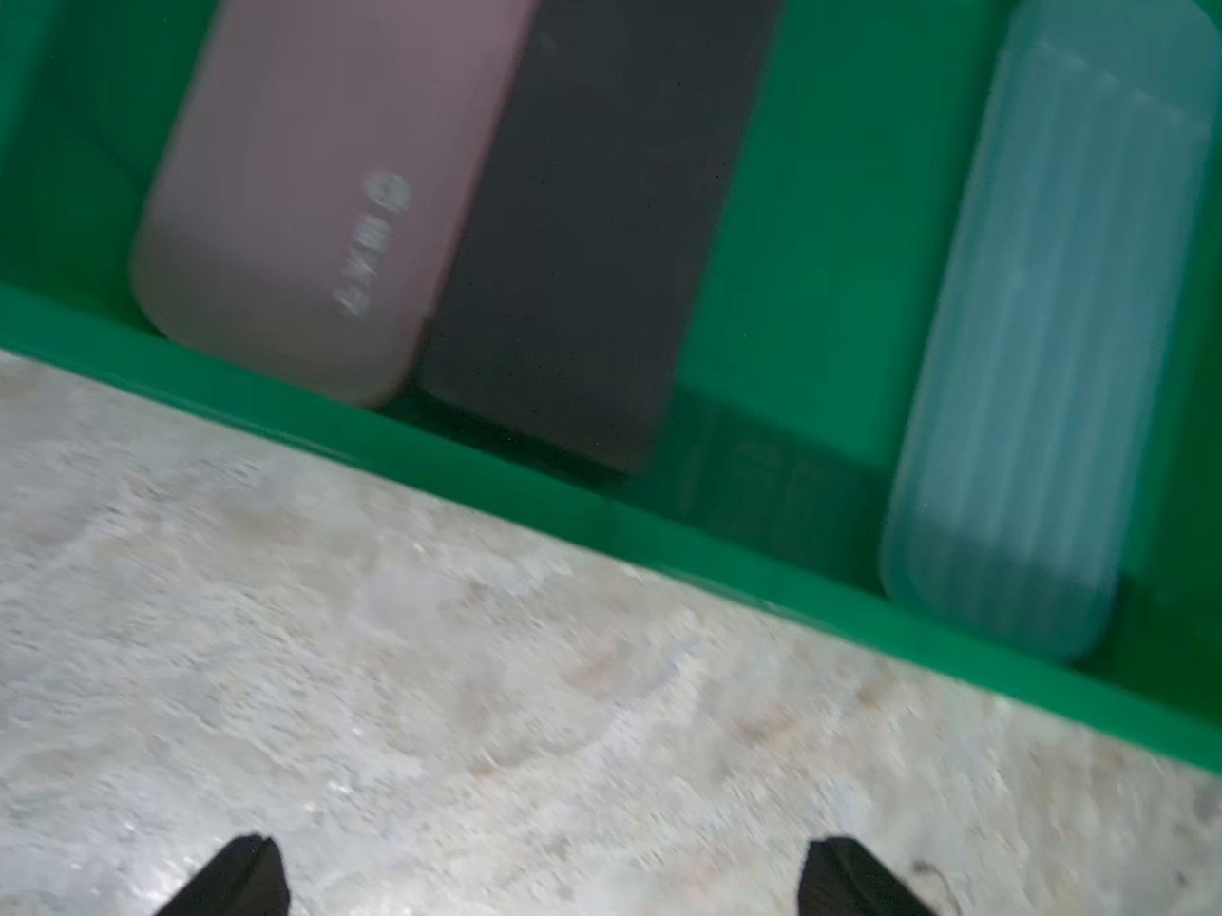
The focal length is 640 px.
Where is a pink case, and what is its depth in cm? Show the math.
Location: (297, 238)
Edge pixels: (194, 78), (478, 173)
Size in pixels = sqrt((478 - 194)^2 + (173 - 78)^2) = 299 px
True size ≈ 7.5 cm
Depth = focal length * true size / size in pixels = 640 * 7.5 / 299 = 16.1 cm
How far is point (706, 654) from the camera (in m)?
0.21
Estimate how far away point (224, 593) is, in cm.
18.4
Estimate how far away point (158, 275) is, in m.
0.16
